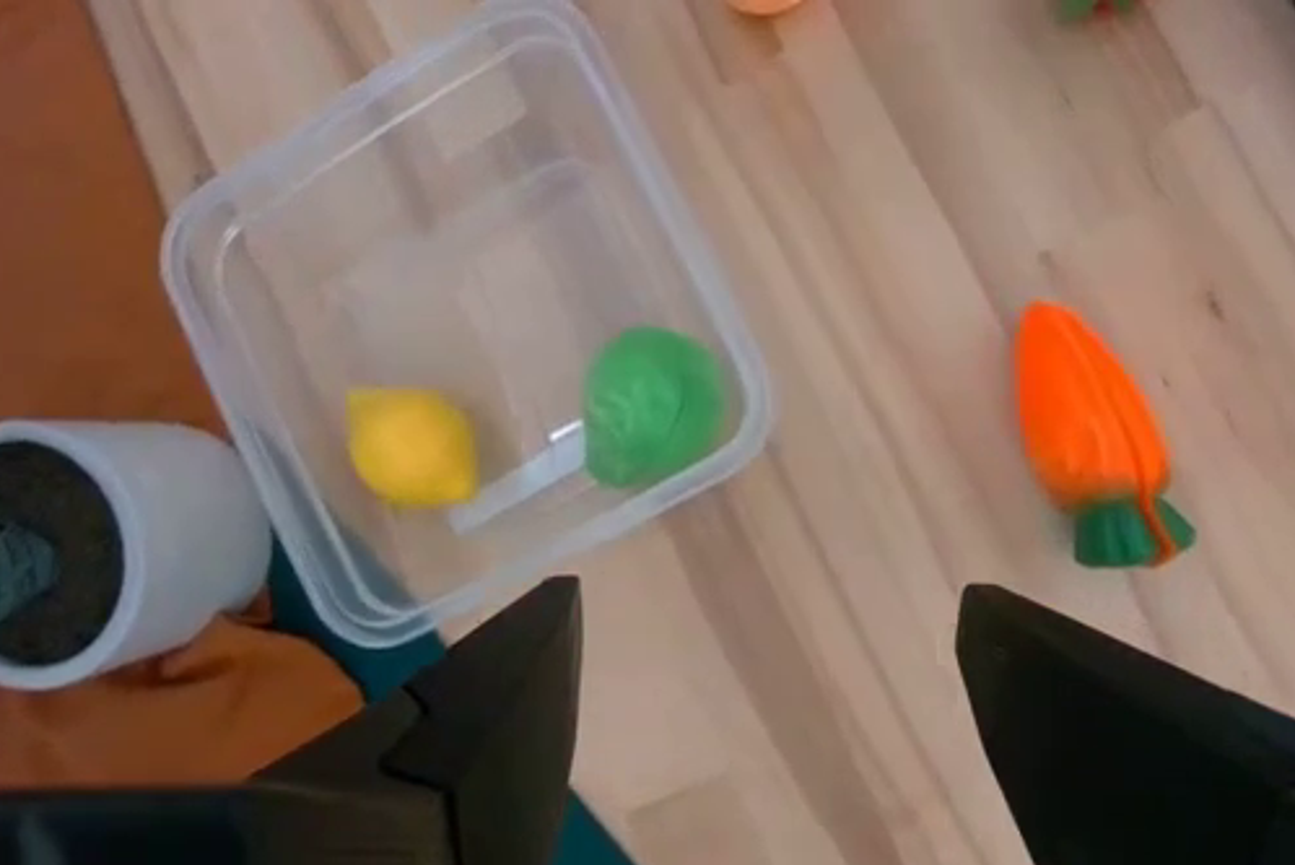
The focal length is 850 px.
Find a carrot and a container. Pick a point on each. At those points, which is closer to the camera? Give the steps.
Carrot: pixel (1093, 442), depth ~ 27.0 cm
Container: pixel (437, 245), depth ~ 34.4 cm
Compare the depths: 27.0 < 34.4
Closer: carrot
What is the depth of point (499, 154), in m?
0.338
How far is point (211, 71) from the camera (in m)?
0.361
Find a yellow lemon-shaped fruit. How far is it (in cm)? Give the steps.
Pixel: (408, 427)
Opposite edges: (351, 446), (473, 446)
Span in the image = 473 - 351 = 122 px
Physical span ~ 4.3 cm
Distance = focal length * physical span / span in the image = 850 * 4.3 / 122 = 30.0 cm
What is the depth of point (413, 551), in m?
0.348
